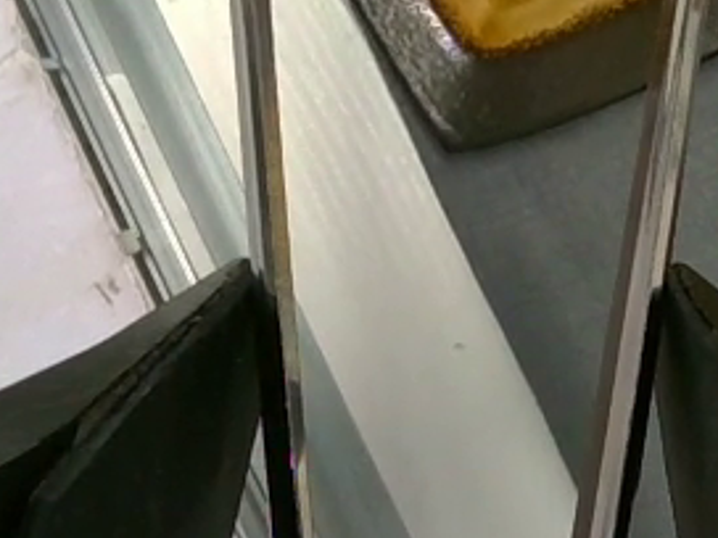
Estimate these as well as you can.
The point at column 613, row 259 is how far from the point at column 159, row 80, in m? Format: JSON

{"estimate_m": 0.15}

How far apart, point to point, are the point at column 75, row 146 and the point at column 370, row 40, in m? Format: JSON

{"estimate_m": 0.10}

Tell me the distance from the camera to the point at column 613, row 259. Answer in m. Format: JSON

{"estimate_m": 0.29}

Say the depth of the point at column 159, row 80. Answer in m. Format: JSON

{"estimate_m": 0.34}

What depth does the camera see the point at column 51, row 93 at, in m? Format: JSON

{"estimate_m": 0.34}

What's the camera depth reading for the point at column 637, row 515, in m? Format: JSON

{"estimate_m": 0.30}

